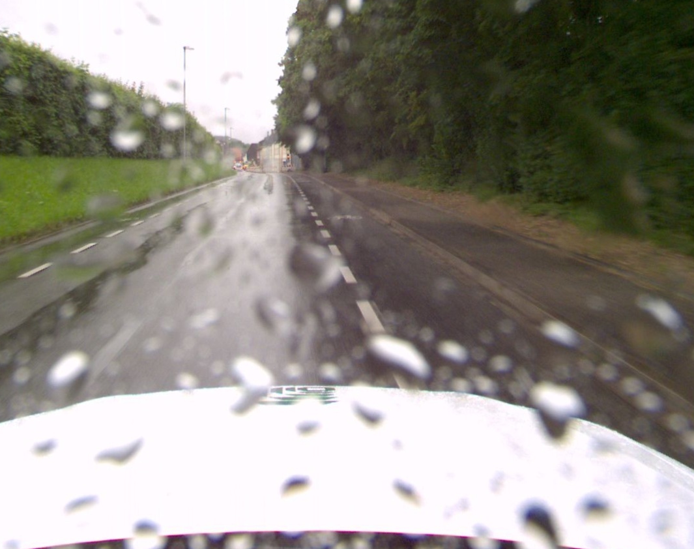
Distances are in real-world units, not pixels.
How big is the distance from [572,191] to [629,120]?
8.53 feet

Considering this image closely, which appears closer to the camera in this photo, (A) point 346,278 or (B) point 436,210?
(A) point 346,278

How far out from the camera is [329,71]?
101 feet

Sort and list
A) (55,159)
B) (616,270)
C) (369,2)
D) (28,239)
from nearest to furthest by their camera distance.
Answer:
(616,270) < (28,239) < (369,2) < (55,159)

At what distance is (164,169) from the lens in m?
33.1

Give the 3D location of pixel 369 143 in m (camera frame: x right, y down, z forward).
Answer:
(1.01, -6.52, 31.60)

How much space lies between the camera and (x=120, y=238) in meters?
11.5

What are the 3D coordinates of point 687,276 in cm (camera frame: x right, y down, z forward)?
(348, -4, 715)

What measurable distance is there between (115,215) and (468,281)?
12385 millimetres

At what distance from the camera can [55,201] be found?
14367 millimetres

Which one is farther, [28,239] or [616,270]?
[28,239]

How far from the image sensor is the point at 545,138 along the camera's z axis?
39.0 feet

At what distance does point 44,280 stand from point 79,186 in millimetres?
11184

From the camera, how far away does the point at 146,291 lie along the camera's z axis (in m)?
7.08

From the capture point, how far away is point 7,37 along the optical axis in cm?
1570

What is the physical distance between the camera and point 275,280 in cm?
771

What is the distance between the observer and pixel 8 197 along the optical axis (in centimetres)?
1239

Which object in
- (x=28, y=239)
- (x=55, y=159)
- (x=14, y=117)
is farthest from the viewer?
(x=55, y=159)

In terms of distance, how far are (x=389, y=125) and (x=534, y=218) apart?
45.2 ft

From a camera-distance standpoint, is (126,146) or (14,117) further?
(126,146)

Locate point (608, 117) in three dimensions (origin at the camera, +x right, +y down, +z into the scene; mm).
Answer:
(3371, -2055, 8487)

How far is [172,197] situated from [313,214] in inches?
500

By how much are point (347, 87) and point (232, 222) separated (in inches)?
494
